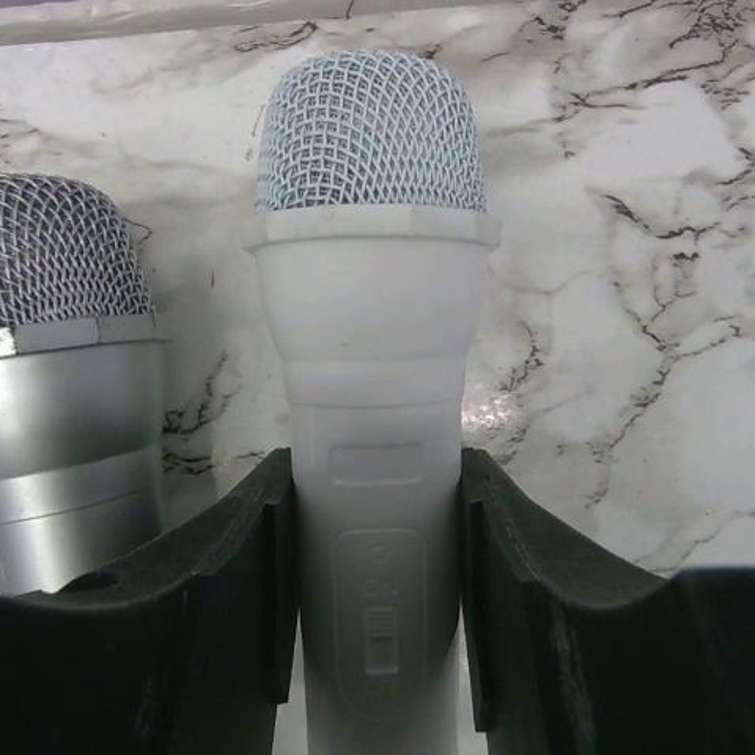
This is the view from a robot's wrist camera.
Told to pick the object farther right in the photo, which should the robot choose: the white microphone at pixel (x=370, y=236) or the silver microphone at pixel (x=32, y=349)? the white microphone
Turn the picture a quarter turn counterclockwise: would the silver microphone at pixel (x=32, y=349) be below or above the white microphone at pixel (x=370, y=236)? below
